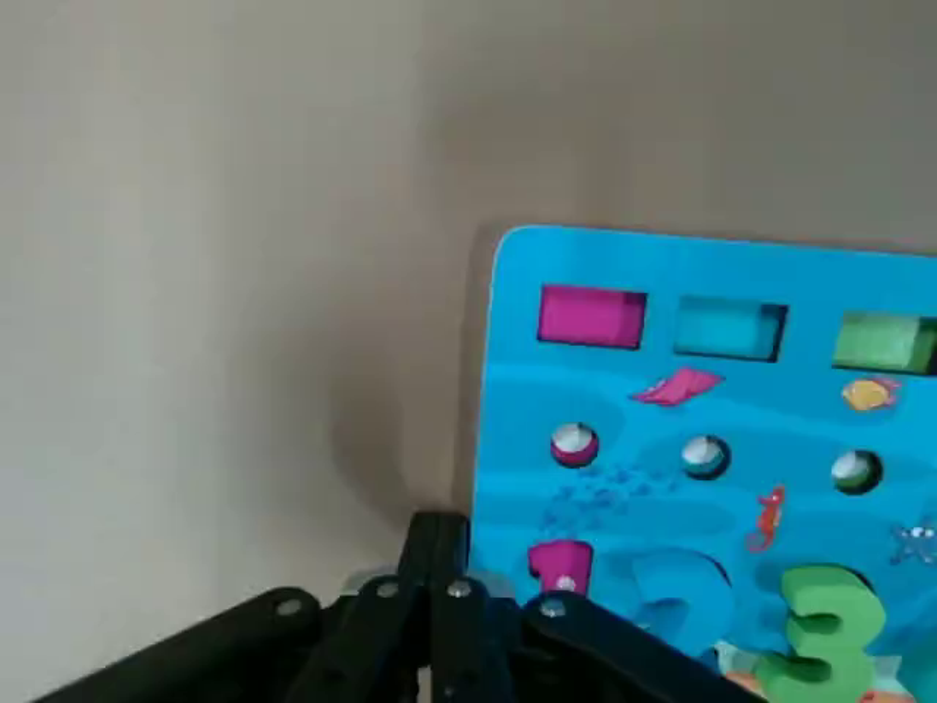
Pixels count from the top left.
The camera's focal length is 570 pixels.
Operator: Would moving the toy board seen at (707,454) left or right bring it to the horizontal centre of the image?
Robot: left
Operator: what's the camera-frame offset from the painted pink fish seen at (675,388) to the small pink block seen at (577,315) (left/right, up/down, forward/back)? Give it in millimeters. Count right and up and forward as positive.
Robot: -24, 17, -2
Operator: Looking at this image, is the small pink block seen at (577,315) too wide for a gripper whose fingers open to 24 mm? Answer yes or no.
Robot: No.
